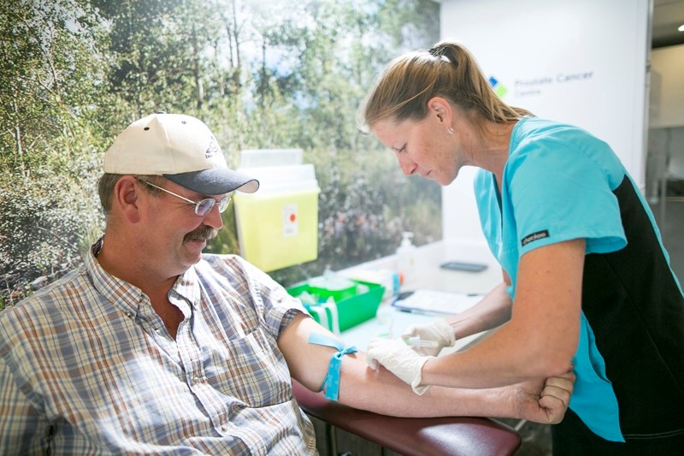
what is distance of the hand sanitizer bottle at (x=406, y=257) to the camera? 1.886 m
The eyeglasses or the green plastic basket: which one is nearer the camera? the eyeglasses
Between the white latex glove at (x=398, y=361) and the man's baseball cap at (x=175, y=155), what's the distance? 0.517 m
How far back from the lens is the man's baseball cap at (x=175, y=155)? 1.021 m
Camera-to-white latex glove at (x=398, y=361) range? 1.075 m
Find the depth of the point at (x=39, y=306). 0.950 m
